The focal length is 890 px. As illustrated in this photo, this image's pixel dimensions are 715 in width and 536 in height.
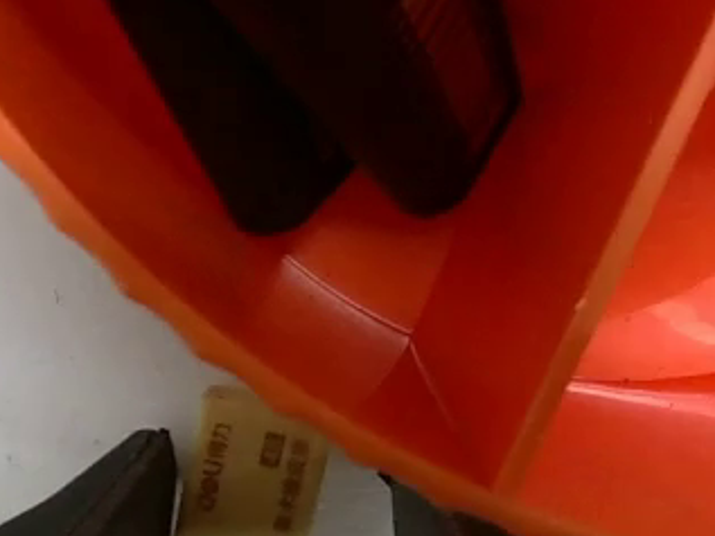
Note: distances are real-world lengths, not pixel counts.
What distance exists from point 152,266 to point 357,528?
10.5 cm

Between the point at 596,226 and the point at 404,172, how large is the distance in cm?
4.3

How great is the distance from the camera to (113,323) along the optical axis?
14.7cm

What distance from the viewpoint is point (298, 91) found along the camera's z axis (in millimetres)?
84

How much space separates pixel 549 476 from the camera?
0.064 m

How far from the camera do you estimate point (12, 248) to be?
0.479 ft

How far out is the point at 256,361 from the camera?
54mm

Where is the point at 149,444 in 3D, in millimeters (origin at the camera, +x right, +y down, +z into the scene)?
(-32, 27, 134)

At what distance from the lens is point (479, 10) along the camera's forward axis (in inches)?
3.52

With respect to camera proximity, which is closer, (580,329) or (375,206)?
(580,329)

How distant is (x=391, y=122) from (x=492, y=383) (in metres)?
0.035

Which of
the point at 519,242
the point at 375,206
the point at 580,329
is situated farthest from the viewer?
the point at 375,206

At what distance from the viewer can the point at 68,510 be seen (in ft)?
0.332

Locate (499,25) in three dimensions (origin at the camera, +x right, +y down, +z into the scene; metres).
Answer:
(0.014, -0.025, 0.094)

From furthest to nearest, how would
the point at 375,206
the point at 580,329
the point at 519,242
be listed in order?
the point at 375,206, the point at 519,242, the point at 580,329

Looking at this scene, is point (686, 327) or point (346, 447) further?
point (686, 327)

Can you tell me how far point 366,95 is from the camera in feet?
0.275

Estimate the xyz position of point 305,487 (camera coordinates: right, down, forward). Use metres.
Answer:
(-0.009, 0.038, 0.148)

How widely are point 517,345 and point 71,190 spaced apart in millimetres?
32

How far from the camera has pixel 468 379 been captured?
7.0 cm

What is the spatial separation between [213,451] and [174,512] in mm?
13

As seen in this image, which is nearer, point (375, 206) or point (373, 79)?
point (373, 79)

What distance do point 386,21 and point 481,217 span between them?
0.095ft
